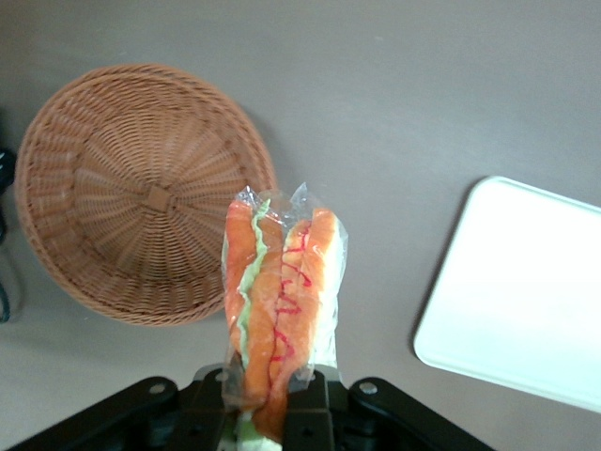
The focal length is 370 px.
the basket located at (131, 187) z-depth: 17.3 in
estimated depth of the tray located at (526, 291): 19.1 in
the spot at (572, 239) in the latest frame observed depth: 18.6 in
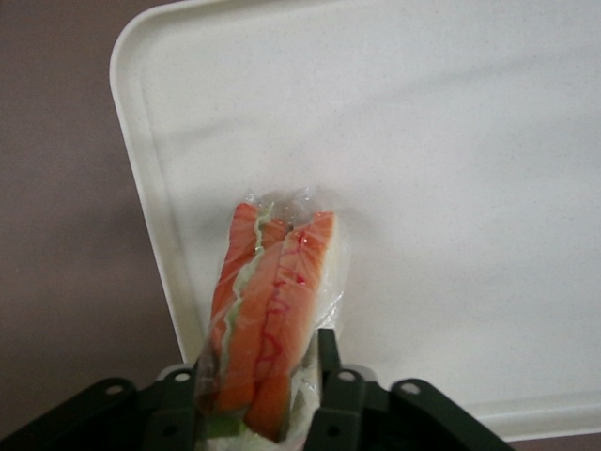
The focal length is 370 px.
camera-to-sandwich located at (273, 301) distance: 5.7 in
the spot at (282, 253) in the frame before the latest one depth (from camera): 5.3 in
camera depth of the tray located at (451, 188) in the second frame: 7.8 in
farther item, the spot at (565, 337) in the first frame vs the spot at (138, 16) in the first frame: the spot at (565, 337) in the first frame
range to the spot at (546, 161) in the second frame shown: 7.6 in
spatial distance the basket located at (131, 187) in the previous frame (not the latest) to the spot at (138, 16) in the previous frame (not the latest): 7.7 in
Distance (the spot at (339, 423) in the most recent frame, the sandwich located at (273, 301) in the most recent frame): 2.5 in
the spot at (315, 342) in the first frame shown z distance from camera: 4.6 in
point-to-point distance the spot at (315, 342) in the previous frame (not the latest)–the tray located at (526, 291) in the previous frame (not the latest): 18.7 in
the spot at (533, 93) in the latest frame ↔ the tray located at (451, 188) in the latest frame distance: 2.4 in
